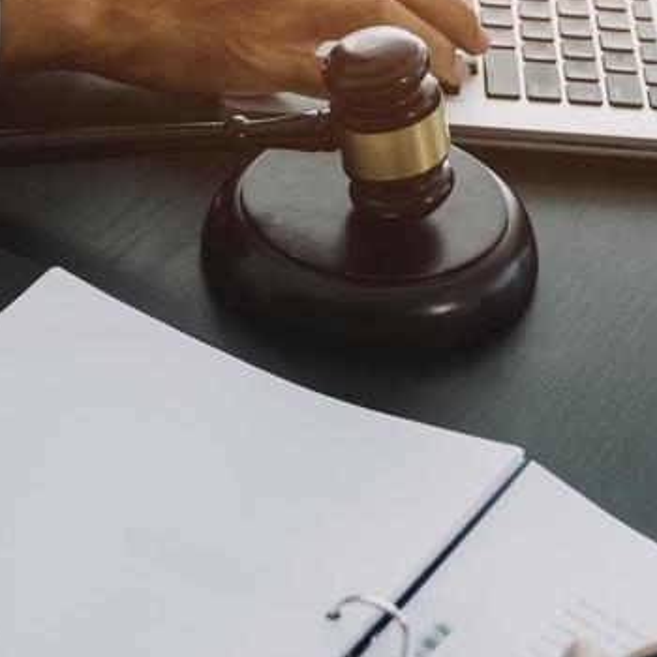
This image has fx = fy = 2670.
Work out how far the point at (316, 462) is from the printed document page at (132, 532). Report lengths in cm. approx. 6.6 cm
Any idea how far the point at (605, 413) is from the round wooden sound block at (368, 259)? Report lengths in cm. approx. 9.7 cm
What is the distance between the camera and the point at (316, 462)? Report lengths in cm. approx. 85.2 cm
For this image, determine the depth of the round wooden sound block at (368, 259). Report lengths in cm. approx. 90.7 cm
